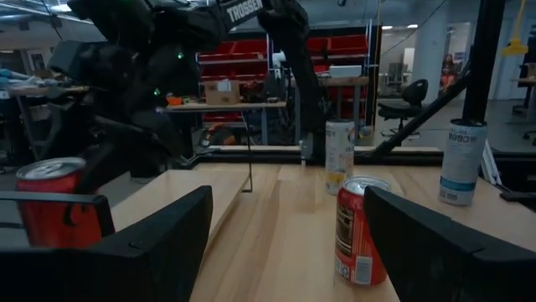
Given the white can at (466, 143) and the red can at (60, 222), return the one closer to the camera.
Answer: The red can is closest.
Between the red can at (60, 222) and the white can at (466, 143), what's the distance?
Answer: They're about 585 mm apart.
